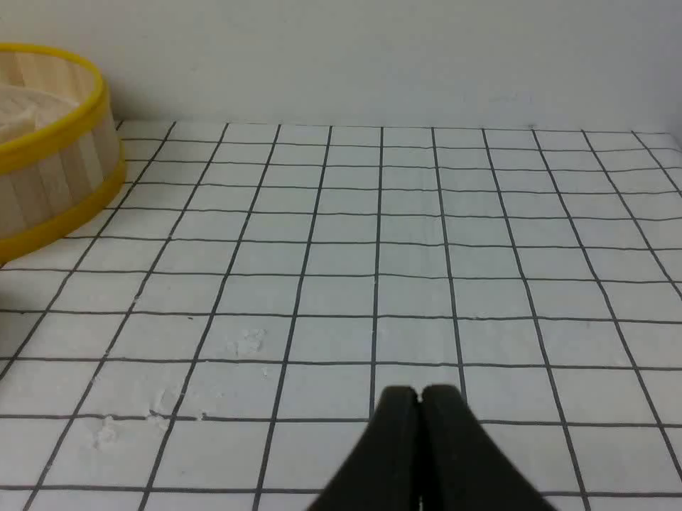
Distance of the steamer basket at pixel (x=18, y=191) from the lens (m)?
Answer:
around 0.421m
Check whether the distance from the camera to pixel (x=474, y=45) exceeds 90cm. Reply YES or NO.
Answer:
NO
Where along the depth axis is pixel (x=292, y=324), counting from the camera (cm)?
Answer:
around 37.2cm
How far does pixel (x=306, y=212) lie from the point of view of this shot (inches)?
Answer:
around 18.8in
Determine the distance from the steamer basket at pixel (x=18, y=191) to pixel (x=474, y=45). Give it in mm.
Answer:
around 363mm
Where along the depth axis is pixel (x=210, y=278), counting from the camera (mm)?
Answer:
around 414mm
